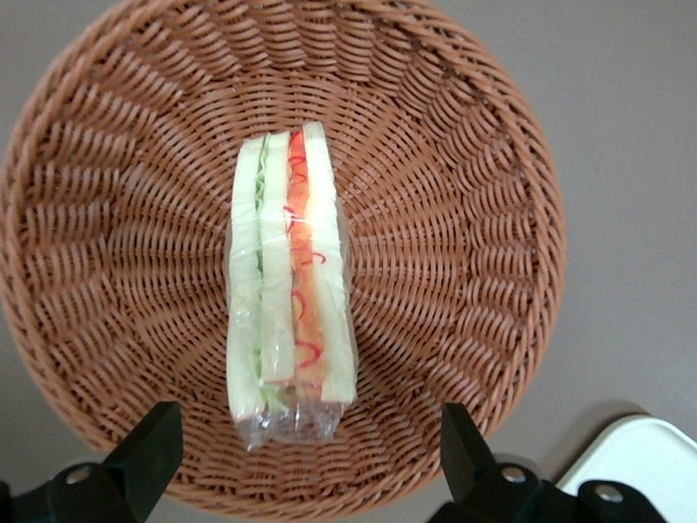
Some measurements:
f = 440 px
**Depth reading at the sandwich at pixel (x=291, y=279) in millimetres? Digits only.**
178

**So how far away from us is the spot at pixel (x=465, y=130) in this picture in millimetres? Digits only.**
240

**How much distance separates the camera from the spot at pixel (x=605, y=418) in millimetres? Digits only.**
306

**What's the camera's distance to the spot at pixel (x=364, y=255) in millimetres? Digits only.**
265

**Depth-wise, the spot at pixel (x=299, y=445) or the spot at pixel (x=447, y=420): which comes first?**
spot at pixel (x=447, y=420)

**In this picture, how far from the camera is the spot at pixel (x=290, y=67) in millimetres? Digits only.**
252

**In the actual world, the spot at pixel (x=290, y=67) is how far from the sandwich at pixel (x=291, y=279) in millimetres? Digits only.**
140

